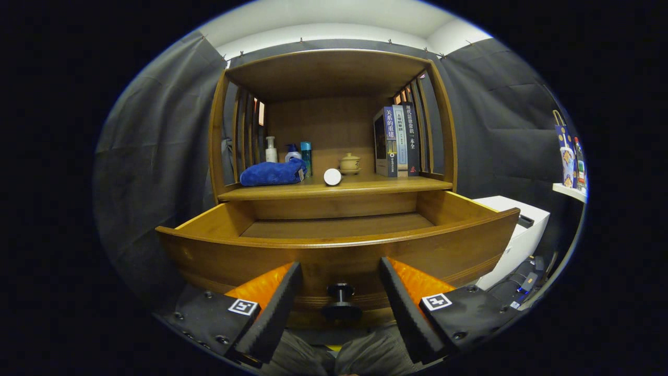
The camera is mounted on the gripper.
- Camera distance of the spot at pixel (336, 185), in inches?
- 15.3 inches.
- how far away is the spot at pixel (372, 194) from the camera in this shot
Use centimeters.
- The spot at pixel (372, 194) sits about 34.2 centimeters away.
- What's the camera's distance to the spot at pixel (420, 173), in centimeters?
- Estimated at 48.6 centimeters.
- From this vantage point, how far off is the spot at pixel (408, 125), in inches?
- 17.8 inches.
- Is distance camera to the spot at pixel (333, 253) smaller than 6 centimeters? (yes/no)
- no
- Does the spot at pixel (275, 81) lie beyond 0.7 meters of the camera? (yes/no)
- no
